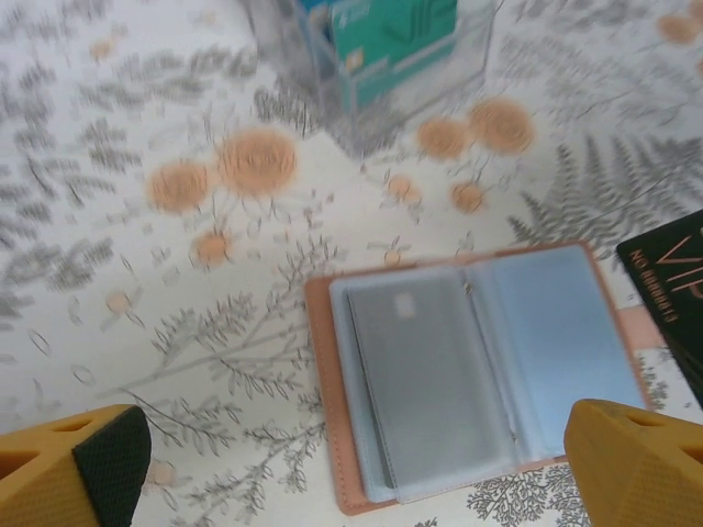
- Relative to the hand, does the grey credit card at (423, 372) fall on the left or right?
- Right.
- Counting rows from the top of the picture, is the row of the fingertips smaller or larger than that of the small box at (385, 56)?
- Larger.
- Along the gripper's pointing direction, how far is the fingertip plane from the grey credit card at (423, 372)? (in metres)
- 0.088 m.
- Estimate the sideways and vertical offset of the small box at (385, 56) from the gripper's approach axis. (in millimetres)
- Right 17 mm; up 73 mm.
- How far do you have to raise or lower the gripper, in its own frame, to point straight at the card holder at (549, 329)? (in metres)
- Down 0.051 m.
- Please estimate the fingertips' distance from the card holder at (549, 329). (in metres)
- 0.158 m.
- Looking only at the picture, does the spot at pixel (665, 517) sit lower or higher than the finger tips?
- Lower.
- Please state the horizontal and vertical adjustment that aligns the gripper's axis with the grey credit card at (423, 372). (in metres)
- Right 0.032 m; down 0.058 m.
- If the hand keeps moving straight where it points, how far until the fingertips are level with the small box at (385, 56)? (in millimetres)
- 191 mm.
